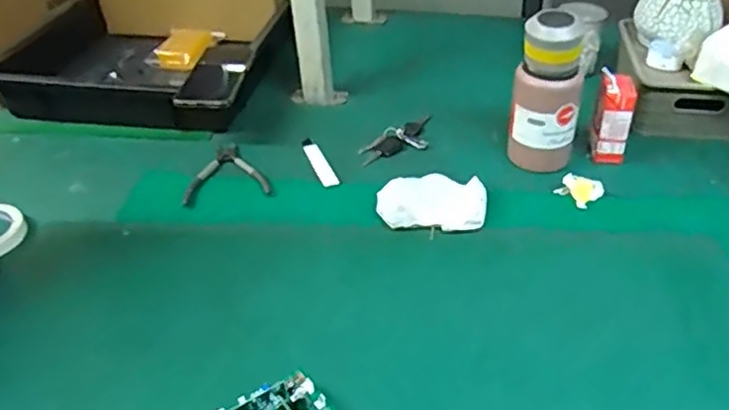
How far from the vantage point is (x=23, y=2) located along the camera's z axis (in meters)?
1.043

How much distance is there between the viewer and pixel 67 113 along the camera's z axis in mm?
977

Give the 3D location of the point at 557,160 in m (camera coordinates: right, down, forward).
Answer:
(0.269, -0.062, 0.852)

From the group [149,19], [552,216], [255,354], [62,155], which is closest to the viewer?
[255,354]

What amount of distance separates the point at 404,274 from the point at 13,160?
1.815 ft

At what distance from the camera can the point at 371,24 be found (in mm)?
1283

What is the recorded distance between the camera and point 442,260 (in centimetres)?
70.2

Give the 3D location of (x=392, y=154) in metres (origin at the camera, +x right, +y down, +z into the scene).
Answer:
(0.042, -0.071, 0.900)

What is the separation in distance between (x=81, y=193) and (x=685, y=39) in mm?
846

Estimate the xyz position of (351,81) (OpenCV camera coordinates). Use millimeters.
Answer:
(-17, -209, 1093)

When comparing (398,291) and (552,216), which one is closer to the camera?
(398,291)

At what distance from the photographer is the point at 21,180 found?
2.813 feet

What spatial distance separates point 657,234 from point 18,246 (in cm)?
75.1

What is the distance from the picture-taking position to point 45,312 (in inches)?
27.00

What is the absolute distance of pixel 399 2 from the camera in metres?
1.503

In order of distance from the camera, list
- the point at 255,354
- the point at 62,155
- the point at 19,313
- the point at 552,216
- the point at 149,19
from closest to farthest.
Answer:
the point at 255,354
the point at 19,313
the point at 552,216
the point at 62,155
the point at 149,19

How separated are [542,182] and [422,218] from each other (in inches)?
7.57

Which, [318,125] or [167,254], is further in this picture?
[318,125]

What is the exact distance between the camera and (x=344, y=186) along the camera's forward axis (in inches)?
33.12

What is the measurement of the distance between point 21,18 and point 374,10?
2.006 ft

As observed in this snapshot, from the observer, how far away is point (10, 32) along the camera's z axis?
104.9 centimetres

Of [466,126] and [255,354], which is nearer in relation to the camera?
[255,354]

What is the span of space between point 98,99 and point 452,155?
0.498 meters
